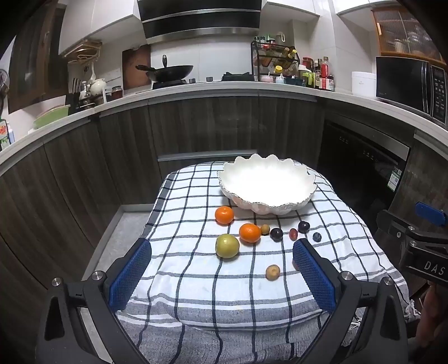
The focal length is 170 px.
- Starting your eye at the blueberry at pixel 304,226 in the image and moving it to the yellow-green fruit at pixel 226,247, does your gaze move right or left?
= left
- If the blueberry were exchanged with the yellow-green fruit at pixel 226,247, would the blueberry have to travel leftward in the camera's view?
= yes
